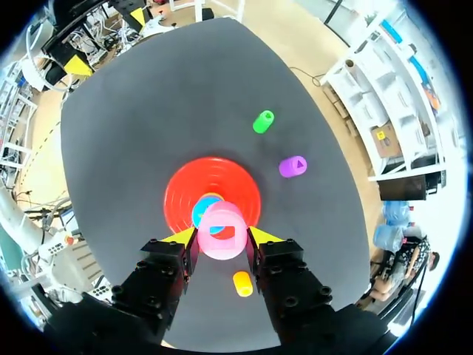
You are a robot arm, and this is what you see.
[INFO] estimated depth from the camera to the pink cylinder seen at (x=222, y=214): 10.2 cm
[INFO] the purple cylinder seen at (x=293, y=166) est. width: 3.2 cm
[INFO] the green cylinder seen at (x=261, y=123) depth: 26.5 cm
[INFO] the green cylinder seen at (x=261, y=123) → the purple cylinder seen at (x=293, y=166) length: 9.3 cm
